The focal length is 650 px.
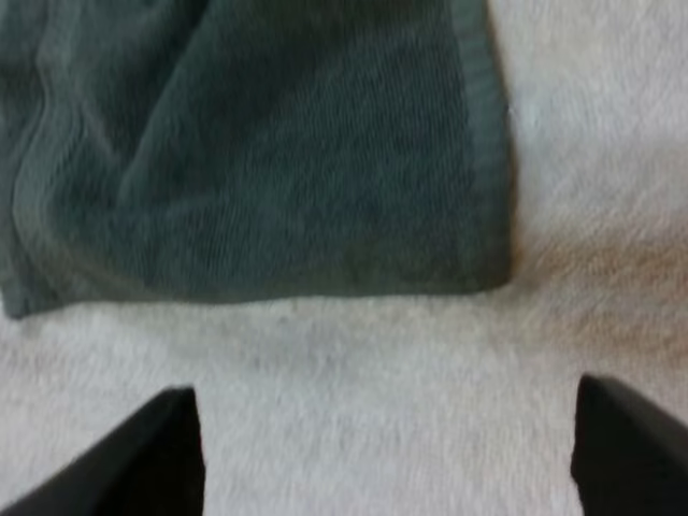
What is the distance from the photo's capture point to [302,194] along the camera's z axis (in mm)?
285

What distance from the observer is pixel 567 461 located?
258 millimetres

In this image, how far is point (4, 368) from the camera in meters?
0.379

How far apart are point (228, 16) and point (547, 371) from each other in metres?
0.207

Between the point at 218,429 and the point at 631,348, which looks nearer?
the point at 631,348

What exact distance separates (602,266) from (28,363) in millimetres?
308

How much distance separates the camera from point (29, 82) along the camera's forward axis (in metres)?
0.357

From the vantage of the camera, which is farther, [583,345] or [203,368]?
[203,368]

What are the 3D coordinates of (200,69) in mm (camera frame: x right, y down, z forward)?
(-70, -92, 306)

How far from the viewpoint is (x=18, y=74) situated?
360 mm

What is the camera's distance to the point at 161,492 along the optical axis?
0.093 metres

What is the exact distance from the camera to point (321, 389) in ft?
0.981

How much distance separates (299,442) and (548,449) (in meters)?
0.113

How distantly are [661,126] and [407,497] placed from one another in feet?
0.593

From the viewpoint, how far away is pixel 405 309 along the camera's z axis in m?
0.280

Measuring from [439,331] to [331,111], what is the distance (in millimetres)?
105

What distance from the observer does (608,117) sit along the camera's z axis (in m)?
0.240

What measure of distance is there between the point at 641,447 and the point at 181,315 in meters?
0.271

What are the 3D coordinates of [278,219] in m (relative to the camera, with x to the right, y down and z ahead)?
(-0.032, -0.021, 0.290)

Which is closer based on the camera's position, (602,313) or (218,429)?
(602,313)

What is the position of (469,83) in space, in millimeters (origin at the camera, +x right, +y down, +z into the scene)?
(46, -73, 260)
